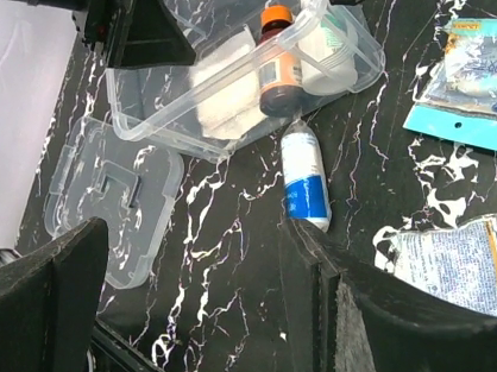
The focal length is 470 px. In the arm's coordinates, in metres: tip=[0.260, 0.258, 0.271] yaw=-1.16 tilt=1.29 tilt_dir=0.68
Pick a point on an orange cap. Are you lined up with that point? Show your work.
Orange cap: pixel (274, 13)
Spot straight below the gripper: (437, 273)
Error right in the picture: about -0.102 m
Error up in the picture: about 0.243 m
Picture right, in the arm's axes = (cos(yaw), sin(yaw)) = (cos(-1.16), sin(-1.16)) = (0.399, -0.917)
Picture up, in the arm's axes = (-sin(yaw), cos(yaw)) = (0.917, 0.399)
Move = error right * picture right + error up * picture up = -0.102 * (0.399, -0.917) + 0.243 * (0.917, 0.399) = (0.182, 0.190) m
Target = tip + move = (0.260, 0.258) + (0.182, 0.190) = (0.442, 0.448) m
Length of the move = sqrt(0.182^2 + 0.190^2) = 0.263 m
Lined up (within 0.02 m)? 0.263 >= 0.02, so no
